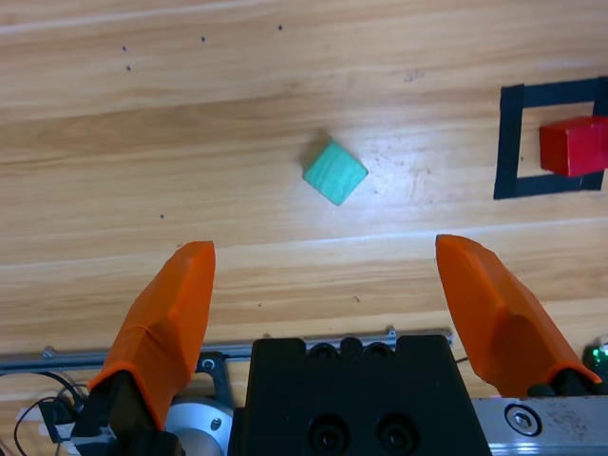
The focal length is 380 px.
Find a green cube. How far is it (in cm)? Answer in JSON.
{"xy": [333, 172], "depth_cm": 31.4}
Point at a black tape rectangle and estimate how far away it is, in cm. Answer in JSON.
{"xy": [508, 142], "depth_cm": 34.1}
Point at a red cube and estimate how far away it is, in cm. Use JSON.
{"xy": [575, 145], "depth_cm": 30.2}
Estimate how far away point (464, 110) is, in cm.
33.3
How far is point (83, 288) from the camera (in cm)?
39.9
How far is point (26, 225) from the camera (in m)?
0.377
